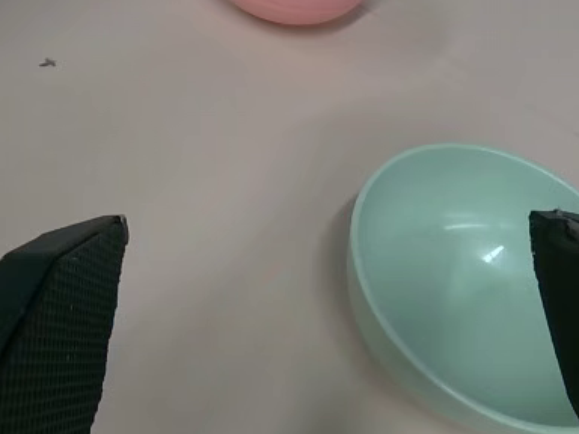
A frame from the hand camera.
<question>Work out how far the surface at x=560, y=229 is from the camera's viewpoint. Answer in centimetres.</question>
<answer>roughly 9.1 cm</answer>
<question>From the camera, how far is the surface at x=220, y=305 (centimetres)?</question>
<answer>roughly 24.6 cm</answer>
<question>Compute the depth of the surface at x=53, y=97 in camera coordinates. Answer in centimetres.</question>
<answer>roughly 29.3 cm</answer>
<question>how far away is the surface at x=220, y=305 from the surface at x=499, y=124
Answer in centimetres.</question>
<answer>roughly 21.3 cm</answer>
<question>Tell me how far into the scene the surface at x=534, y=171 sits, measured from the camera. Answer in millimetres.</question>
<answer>roughly 277 mm</answer>
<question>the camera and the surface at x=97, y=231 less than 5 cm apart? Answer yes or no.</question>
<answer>no</answer>
